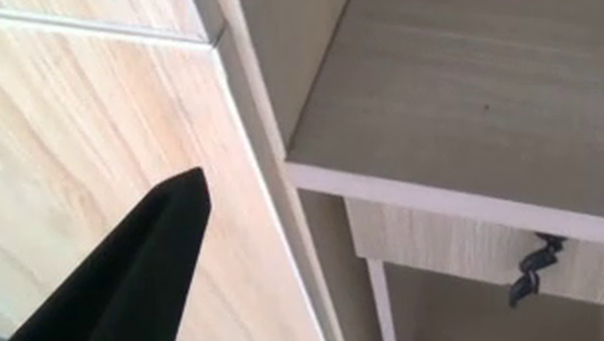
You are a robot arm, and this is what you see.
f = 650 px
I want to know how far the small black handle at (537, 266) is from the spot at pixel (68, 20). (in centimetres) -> About 28.8 cm.
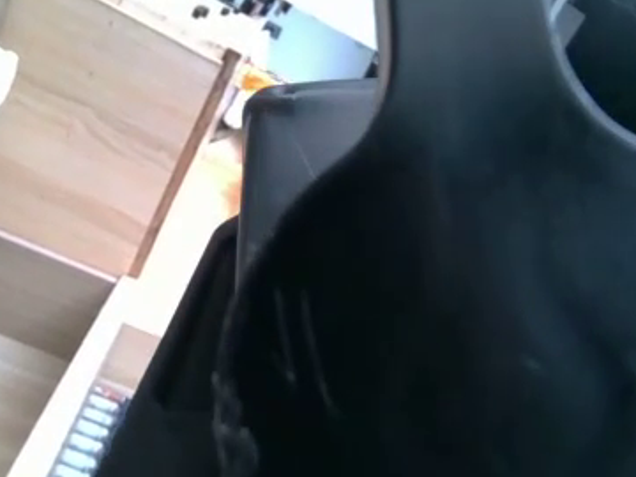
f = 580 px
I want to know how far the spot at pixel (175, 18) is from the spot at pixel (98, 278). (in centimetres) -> About 33.7 cm.
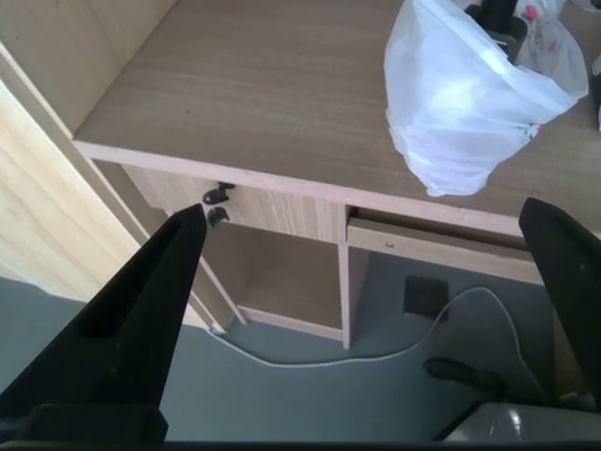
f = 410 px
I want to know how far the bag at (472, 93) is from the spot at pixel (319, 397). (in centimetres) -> About 78.1 cm.
